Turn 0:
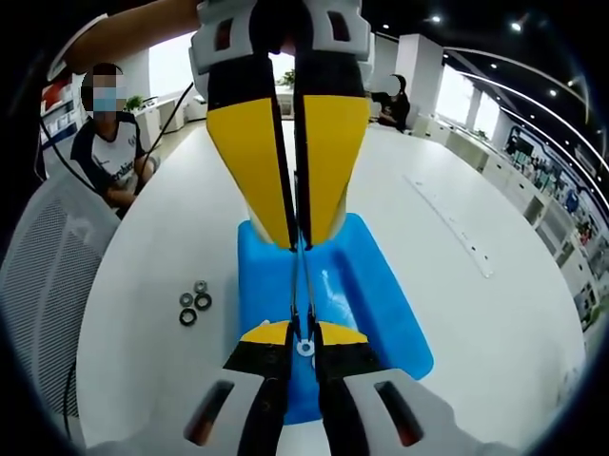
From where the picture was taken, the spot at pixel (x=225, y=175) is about 34.8 centimetres away.
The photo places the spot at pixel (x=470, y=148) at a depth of 203.6 centimetres.
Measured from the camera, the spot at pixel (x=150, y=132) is 221.8 centimetres away.
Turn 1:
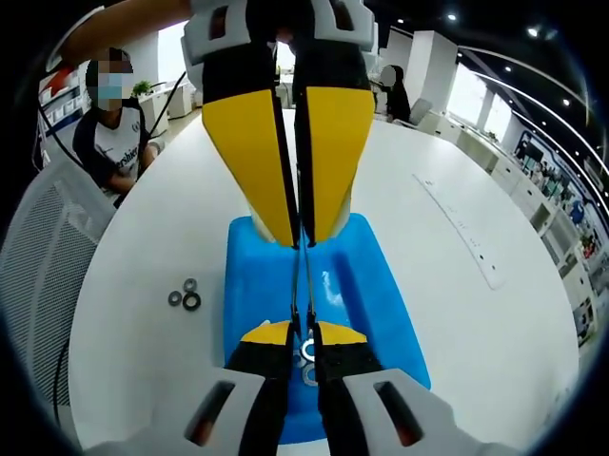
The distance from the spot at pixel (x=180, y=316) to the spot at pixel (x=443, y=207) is 43.0 centimetres.
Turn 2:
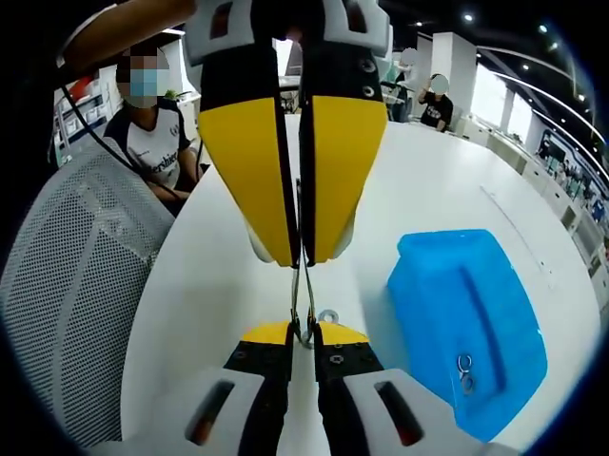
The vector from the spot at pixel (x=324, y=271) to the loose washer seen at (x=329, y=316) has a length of 4.2 centimetres.
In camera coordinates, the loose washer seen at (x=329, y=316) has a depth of 14.6 centimetres.
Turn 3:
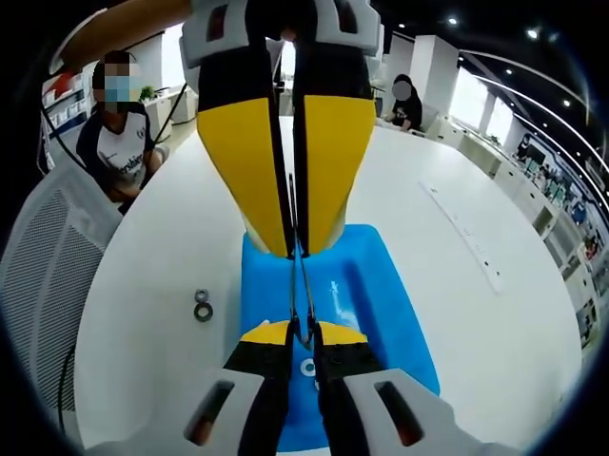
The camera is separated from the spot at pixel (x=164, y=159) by 80.9 centimetres.
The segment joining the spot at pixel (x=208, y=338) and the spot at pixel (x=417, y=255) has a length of 25.8 centimetres.
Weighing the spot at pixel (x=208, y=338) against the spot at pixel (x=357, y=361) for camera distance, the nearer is the spot at pixel (x=357, y=361).
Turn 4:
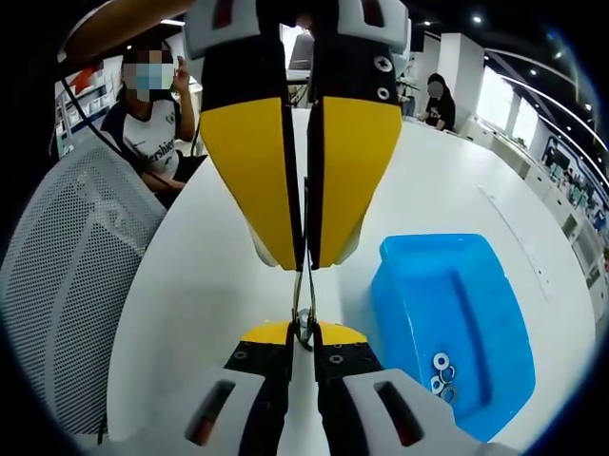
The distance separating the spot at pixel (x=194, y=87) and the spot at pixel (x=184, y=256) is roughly 469.1 centimetres.
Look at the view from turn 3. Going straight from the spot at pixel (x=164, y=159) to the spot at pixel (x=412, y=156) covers 111.1 centimetres.
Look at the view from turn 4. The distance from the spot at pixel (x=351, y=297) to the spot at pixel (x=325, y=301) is 2.3 centimetres.
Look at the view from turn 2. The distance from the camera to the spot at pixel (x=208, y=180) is 29.5 centimetres.
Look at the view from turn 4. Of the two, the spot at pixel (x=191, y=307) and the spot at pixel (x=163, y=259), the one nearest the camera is the spot at pixel (x=191, y=307).
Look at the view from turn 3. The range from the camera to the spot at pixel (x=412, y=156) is 51.1 centimetres.
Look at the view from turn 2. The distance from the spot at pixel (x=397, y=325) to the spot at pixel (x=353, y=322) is 3.7 centimetres.
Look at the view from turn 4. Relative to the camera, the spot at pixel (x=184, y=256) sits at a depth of 17.7 centimetres.
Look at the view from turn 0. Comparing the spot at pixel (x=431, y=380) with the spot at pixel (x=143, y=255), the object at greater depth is the spot at pixel (x=143, y=255).
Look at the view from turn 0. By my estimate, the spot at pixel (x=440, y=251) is 25.2 centimetres from the camera.
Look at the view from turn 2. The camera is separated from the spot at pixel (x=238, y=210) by 23.8 centimetres.
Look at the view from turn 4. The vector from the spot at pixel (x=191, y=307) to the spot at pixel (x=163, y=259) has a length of 7.2 centimetres.
